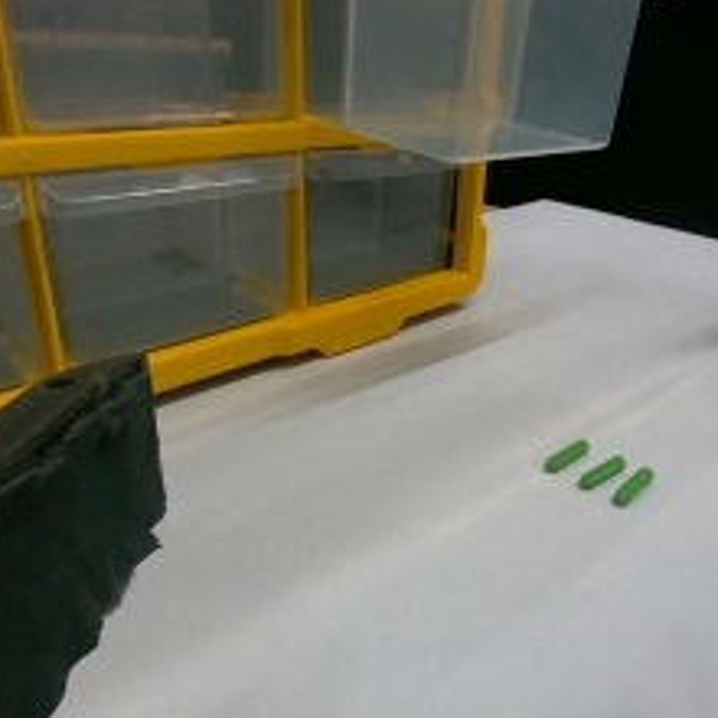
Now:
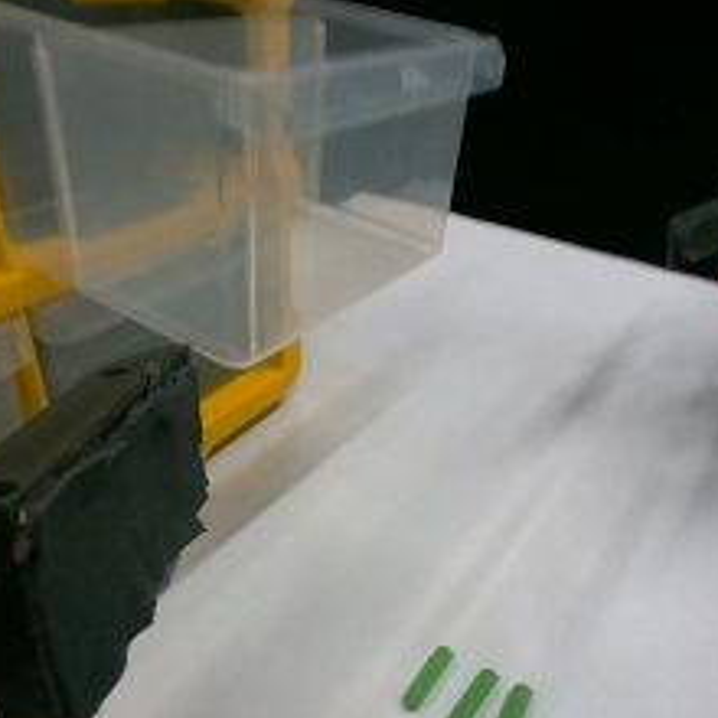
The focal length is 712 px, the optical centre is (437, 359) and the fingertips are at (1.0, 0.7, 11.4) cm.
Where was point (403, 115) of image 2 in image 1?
out of view
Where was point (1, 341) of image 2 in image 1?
[288, 166]
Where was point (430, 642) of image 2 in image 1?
[570, 440]
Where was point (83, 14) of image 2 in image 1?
out of view
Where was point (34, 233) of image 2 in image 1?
[320, 98]
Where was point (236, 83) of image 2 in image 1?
out of view
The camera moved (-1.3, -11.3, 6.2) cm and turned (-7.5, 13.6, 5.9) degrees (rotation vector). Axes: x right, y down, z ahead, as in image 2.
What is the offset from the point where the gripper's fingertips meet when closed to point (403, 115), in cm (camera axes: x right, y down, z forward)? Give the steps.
In image 1: out of view, so can't triangulate
Estimated depth ≈ 21.4 cm
Right of the camera = (x − centre x) × depth / focal length = (403 − 437) × 21.4 / 712 = -1.0 cm
Down from the camera = (y − centre y) × depth / focal length = (115 − 359) × 21.4 / 712 = -7.3 cm
From the fingertips = (right, down, depth) − fingertips = (-1.0, -7.3, 21.4) − (1.0, 0.7, 11.4) = (-2.0, -8.0, 10.0) cm
Would closing now pinch that exact spot? no
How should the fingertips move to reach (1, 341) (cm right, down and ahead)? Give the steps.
In image 1: (288, 166)
Lens distortion: small
With the camera's turn undone = (288, 166) rotated by (7.5, -13.6, -5.9) degrees = (59, 67)
Shift in y = 67 − 341 = -274 px
Pixels from centre = 67 − 359 = -292 px
Depth = (focal length × move down − pixels from centre × move ahead) / shift = (712 × (-11.3) − (-292) × 6.2) / (-274) = (-8045.6 − (-1810.4)) / (-274) = -6235.2 / (-274) = 22.8 cm
Right of the camera = (x − centre x) × depth / focal length = (1 − 437) × 22.8 / 712 = -14.0 cm
Down from the camera = (y − centre y) × depth / focal length = (341 − 359) × 22.8 / 712 = -0.6 cm
From the fingertips = (right, down, depth) − fingertips = (-14.0, -0.6, 22.8) − (1.0, 0.7, 11.4) = (-15.0, -1.3, 11.4) cm
Would closing now pinch that exact spot? no
